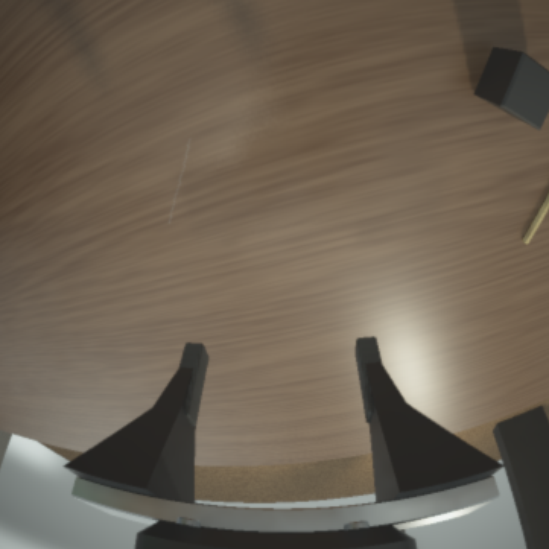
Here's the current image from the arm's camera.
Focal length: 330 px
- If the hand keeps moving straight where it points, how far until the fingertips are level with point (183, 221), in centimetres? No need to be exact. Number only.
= 5
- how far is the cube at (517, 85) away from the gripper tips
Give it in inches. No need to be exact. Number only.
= 4
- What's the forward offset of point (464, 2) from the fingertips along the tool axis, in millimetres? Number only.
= 44
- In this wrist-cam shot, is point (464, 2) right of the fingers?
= yes
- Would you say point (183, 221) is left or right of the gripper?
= left
